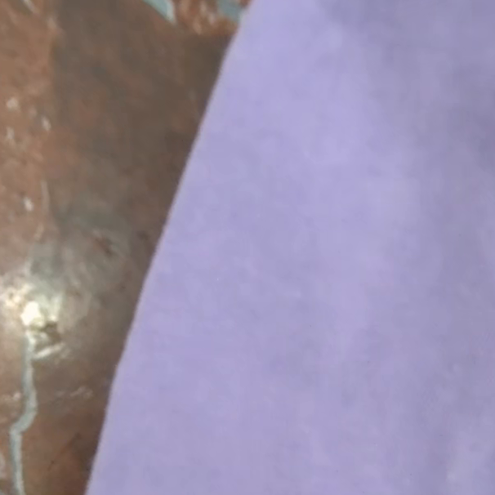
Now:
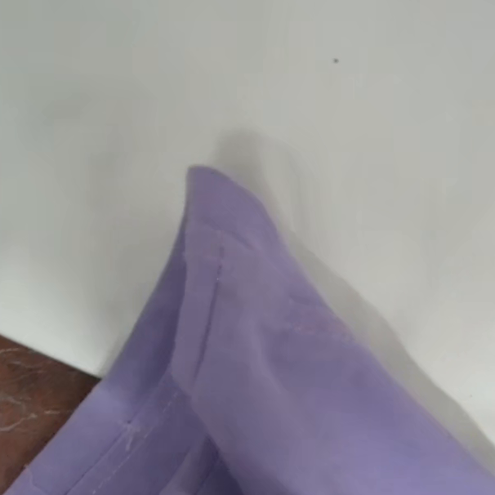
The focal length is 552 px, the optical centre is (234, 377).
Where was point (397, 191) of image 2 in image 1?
out of view
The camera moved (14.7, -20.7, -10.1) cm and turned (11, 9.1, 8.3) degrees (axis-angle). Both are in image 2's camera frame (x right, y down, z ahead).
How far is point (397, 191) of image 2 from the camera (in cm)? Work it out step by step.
In image 1: out of view, so can't triangulate
Depth: about 14.3 cm
